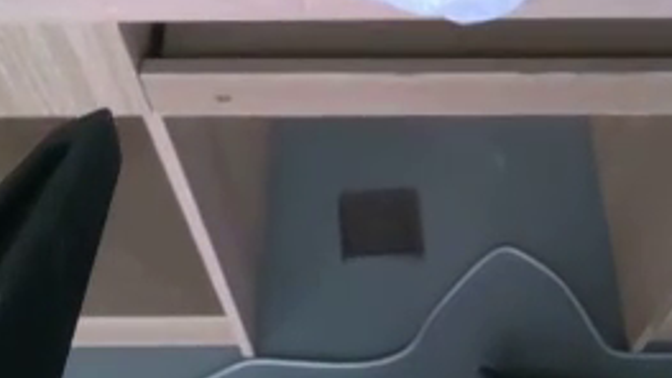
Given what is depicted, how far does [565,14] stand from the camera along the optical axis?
50.9cm

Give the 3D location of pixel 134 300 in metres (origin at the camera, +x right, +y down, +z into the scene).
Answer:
(-0.245, 0.136, 1.044)

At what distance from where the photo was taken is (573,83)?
1.935ft

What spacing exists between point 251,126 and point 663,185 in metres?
0.509

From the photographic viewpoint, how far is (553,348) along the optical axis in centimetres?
110.5

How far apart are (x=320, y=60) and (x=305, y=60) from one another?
0.011m

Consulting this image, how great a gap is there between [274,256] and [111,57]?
2.127ft

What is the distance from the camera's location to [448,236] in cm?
119.5

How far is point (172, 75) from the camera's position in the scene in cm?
59.3

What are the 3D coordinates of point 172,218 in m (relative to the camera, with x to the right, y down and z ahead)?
(-0.207, 0.039, 1.085)

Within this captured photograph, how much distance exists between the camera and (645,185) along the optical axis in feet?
3.349

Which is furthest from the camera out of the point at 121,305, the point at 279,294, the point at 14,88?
the point at 279,294

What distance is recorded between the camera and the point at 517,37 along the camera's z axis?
58.8 cm

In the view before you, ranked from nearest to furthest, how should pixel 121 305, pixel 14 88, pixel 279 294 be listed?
pixel 14 88 < pixel 121 305 < pixel 279 294

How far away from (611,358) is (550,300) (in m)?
0.108

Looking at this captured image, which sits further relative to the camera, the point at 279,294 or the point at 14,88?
the point at 279,294

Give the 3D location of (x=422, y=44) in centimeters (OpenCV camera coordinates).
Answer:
(6.1, -10.0, 59.3)

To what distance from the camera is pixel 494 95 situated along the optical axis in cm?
60.6

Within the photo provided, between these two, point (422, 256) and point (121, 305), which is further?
point (422, 256)

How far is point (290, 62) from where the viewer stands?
1.943 ft

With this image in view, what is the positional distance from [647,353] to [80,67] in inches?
32.68

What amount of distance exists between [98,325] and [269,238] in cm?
26.5

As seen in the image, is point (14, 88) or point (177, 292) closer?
point (14, 88)
